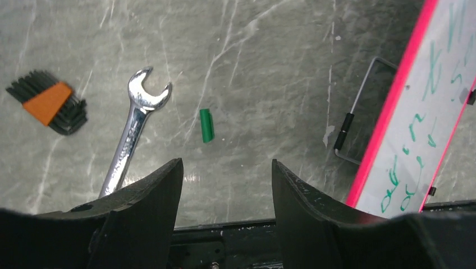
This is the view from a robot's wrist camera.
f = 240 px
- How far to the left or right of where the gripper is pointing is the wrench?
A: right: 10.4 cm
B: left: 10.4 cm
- B
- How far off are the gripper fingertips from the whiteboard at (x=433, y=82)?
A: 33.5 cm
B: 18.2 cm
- B
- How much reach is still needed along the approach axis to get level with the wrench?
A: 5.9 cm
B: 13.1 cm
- B
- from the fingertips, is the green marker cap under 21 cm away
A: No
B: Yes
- B
